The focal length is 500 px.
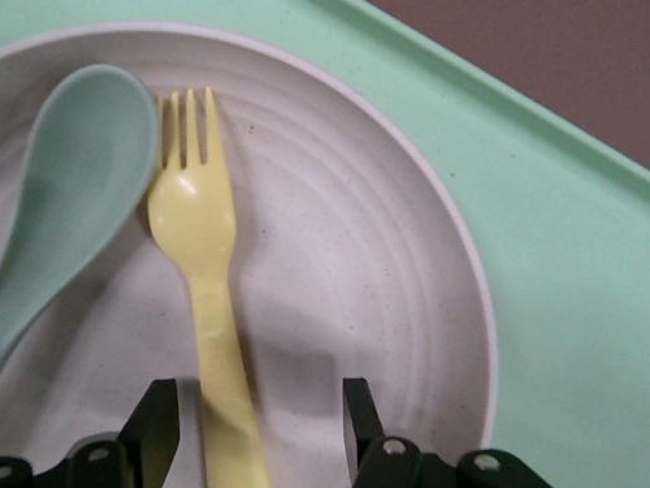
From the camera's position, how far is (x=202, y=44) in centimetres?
13.4

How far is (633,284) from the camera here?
7.08 inches

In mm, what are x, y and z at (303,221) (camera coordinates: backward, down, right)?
(-163, -7, -7)

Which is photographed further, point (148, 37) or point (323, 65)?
point (323, 65)

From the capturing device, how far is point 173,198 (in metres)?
0.144

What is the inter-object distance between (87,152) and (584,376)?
0.586ft

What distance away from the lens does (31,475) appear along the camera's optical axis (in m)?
0.108

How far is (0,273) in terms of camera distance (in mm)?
138

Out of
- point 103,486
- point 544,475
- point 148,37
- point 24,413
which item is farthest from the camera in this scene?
point 544,475

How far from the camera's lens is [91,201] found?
141mm

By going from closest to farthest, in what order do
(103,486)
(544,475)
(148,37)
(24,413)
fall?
(103,486) → (148,37) → (24,413) → (544,475)

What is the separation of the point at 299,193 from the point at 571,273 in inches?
3.83

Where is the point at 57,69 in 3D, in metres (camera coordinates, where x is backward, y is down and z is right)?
(-0.132, -0.048, -0.074)

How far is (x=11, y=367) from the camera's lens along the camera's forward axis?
157 mm

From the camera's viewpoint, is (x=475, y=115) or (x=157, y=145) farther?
(x=475, y=115)

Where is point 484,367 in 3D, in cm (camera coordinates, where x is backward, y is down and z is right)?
(-14.9, 3.5, 4.5)

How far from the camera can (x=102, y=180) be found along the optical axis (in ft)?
0.462

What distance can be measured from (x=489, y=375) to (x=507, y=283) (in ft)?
0.130

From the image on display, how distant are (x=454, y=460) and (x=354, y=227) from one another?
0.253 feet

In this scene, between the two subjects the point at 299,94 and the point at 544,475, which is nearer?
the point at 299,94

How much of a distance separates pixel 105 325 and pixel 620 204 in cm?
17.7

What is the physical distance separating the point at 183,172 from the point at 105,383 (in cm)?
7.6

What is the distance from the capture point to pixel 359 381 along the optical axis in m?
0.157
